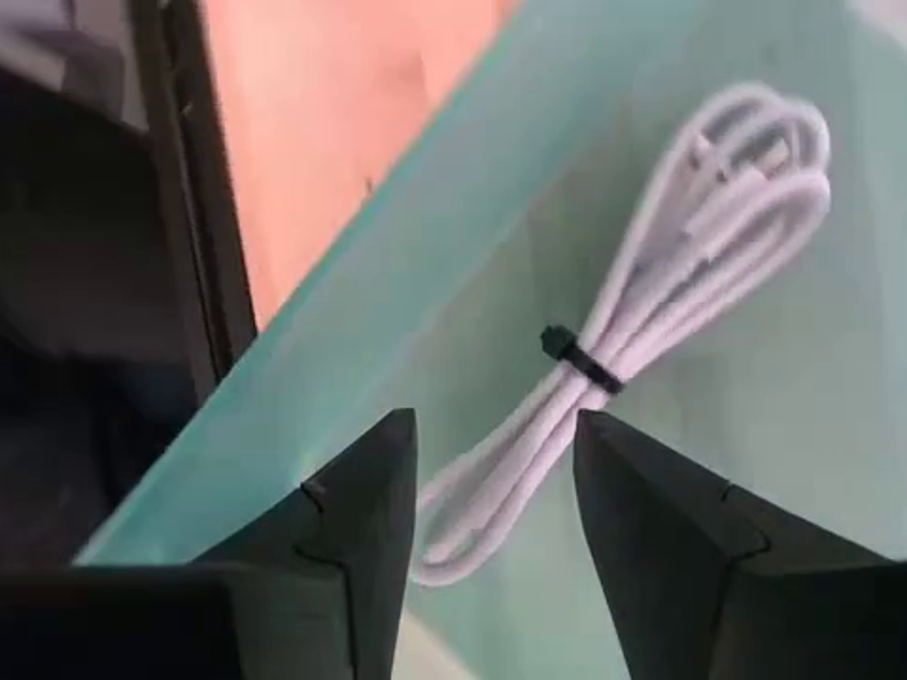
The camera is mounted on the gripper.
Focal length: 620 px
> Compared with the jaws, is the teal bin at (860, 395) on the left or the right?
right
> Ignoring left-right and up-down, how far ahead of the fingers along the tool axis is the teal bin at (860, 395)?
about 2.1 cm
